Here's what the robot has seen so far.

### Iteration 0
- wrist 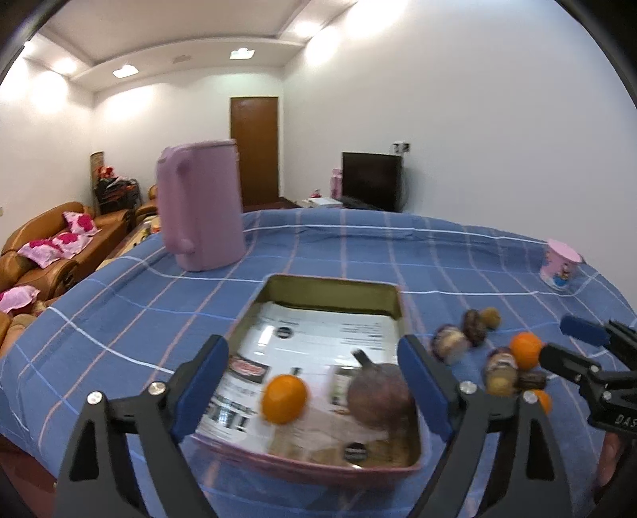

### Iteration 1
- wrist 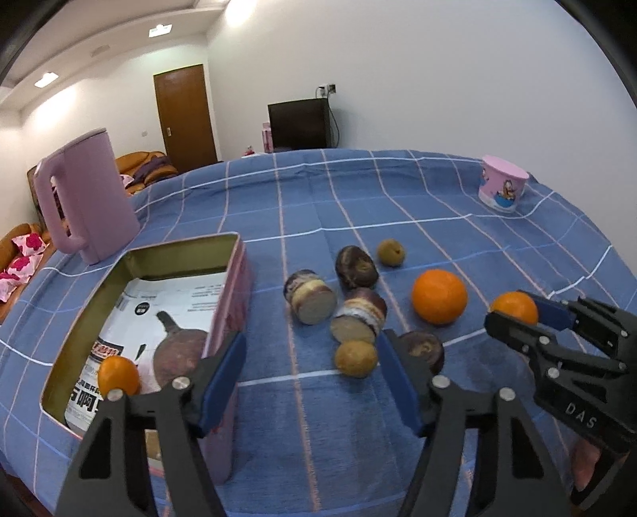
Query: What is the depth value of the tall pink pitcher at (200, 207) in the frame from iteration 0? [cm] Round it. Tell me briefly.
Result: About 34 centimetres.
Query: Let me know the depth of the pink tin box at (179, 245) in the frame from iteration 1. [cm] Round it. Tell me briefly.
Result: I'd estimate 22 centimetres.
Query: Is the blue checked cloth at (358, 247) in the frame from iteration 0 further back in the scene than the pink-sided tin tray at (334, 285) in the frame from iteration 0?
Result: yes
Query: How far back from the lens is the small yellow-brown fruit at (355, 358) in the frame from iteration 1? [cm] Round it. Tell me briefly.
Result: Roughly 14 centimetres.
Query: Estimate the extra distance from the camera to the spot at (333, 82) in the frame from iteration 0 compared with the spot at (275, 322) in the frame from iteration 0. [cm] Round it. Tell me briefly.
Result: 186 centimetres behind.
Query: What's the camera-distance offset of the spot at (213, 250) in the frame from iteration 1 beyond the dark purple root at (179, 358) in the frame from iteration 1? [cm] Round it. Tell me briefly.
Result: Looks like 11 centimetres.
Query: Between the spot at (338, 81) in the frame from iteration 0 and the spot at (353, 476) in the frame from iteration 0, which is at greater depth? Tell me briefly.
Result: I'd go with the spot at (338, 81) in the frame from iteration 0.
